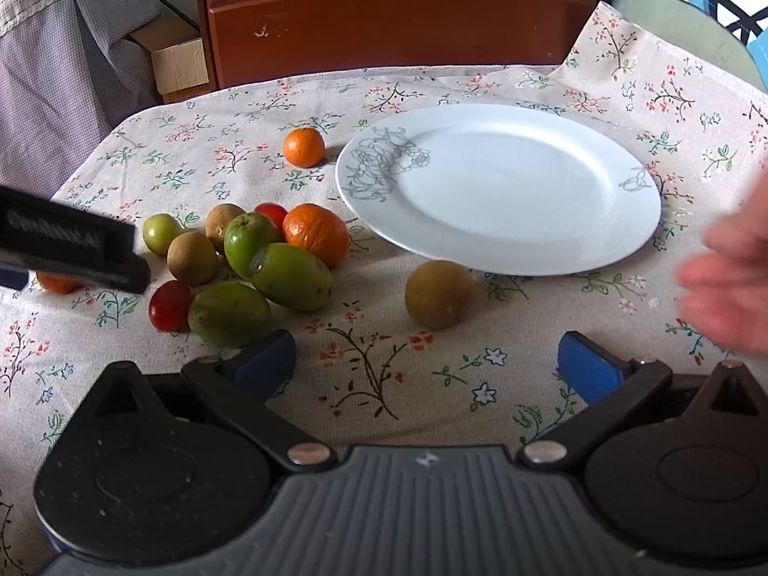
To push the white plate at x=501, y=185 off the nearer of the photo's left and right edges, which side of it do I poke, right or left? -> left
If the wrist camera rolled 180 degrees about its lens axis, on which side of the lone brown fruit at x=439, y=293 would the small orange at x=303, y=146 appear, right or left? -> right
To describe the small orange at x=303, y=146 compared to the wooden cabinet at x=399, y=7 in real life, which word is inaccurate, smaller or bigger? -> bigger
Which side of the photo, bottom or top, should a crop start from so that the small orange at x=303, y=146 disappears before the lone brown fruit at x=439, y=293? -> top
Which side of the photo, bottom or top, should a crop start from so that the lone brown fruit at x=439, y=293 disappears before the small orange at x=303, y=146? -> bottom
If a cloth were dragged sideways across the view toward the right, which would be the final one it met, the lone brown fruit at x=439, y=293 or the small orange at x=303, y=146? -> the lone brown fruit
